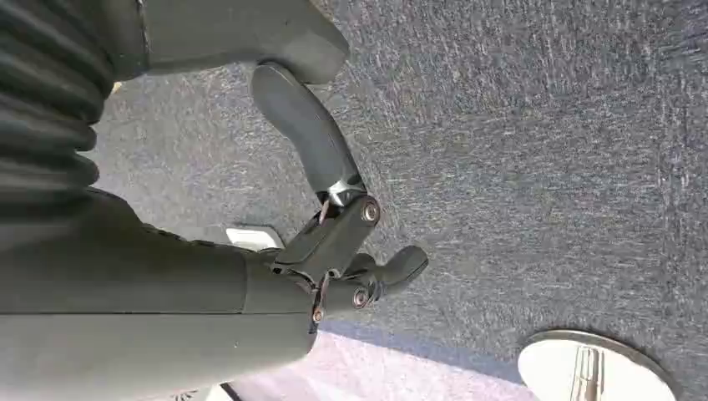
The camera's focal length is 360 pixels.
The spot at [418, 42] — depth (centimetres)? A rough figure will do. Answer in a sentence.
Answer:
Relative to the camera, the spot at [418, 42] sits at a depth of 64 centimetres.
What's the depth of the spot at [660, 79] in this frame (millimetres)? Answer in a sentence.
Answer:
The distance from the camera to the spot at [660, 79] is 527 millimetres.
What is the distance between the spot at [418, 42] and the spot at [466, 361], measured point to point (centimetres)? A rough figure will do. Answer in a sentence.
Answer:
A straight line from the spot at [418, 42] to the spot at [466, 361] would be 108 centimetres long.
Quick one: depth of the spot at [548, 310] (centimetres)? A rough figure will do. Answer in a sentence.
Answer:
From the lens, the spot at [548, 310] is about 91 centimetres away.
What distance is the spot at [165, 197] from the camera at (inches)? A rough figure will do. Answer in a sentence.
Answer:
Seen from the camera, the spot at [165, 197] lies at a depth of 62 inches.
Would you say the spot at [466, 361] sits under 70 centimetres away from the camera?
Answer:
No
